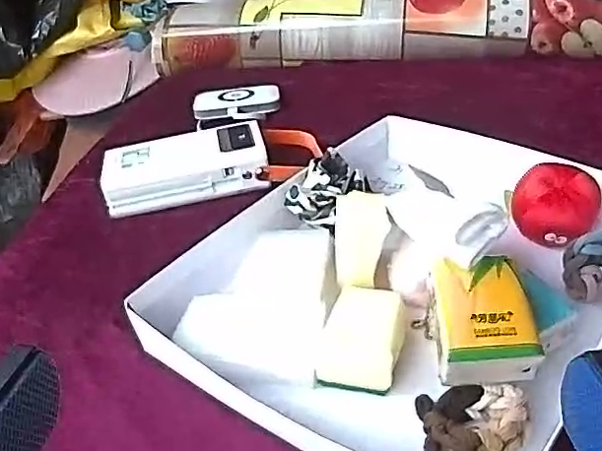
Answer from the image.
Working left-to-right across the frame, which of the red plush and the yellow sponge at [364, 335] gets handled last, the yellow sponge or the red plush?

the red plush

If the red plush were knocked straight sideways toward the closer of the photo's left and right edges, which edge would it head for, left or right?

right

